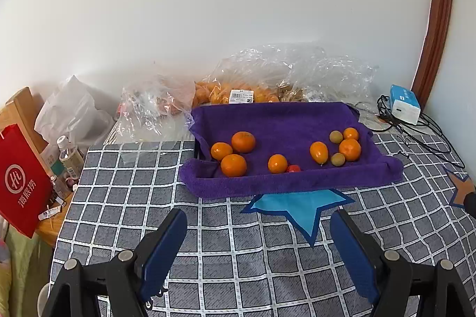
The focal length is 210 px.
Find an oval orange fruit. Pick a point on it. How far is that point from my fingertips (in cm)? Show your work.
Where the fingertips would meet: at (258, 210), depth ≈ 13.1 cm
Oval orange fruit: at (233, 165), depth ≈ 32.2 cm
Ahead = object depth - fingertip depth = 32.2 - 13.1 = 19.1 cm
Right of the fingertips ≈ -3.7 cm
Down from the fingertips ≈ -1.9 cm
Total distance = √(ahead² + right² + down²) = √(19.1² + (-3.7)² + (-1.9)²) = 19.5 cm
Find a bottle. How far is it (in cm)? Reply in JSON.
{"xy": [77, 165], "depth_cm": 38.7}
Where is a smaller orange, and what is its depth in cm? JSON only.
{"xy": [349, 147], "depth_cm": 35.8}
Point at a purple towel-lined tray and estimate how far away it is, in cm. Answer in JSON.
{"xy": [286, 129], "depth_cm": 43.8}
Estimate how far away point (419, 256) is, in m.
0.226
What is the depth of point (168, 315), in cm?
17.9
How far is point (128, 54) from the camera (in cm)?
47.4
